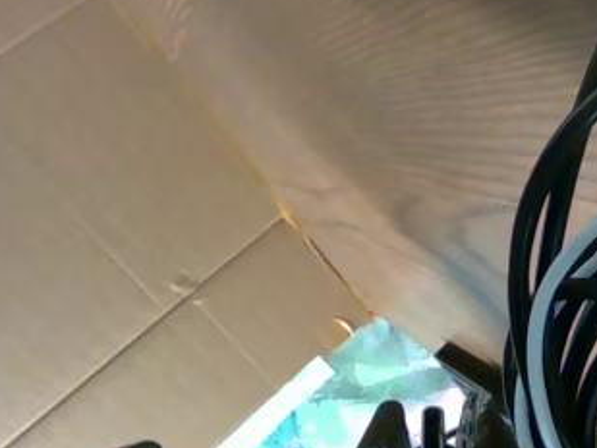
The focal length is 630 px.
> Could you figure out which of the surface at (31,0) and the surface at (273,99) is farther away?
Farther: the surface at (31,0)
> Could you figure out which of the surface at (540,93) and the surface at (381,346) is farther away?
Farther: the surface at (381,346)
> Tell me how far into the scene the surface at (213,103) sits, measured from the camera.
The surface at (213,103) sits about 82.5 centimetres away.
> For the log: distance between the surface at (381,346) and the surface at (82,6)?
approx 65.0 centimetres
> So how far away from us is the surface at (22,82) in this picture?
Its depth is about 87.9 centimetres.
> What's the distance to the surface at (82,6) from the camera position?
The camera is 88.2 centimetres from the surface at (82,6).
